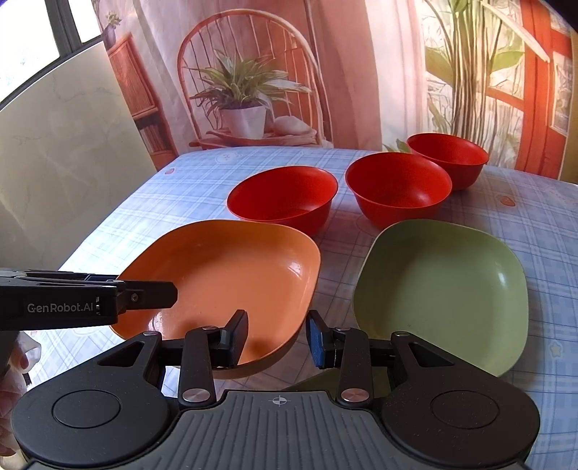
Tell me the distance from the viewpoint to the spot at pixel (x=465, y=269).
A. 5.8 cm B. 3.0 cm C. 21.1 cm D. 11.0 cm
C
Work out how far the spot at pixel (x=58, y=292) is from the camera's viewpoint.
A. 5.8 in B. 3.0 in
B
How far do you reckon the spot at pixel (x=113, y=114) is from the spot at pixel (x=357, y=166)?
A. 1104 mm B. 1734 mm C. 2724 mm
A
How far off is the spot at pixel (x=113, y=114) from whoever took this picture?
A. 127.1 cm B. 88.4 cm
B
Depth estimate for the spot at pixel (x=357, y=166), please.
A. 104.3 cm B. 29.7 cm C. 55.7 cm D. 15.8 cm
B
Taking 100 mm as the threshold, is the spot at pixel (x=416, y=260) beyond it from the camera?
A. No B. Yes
B
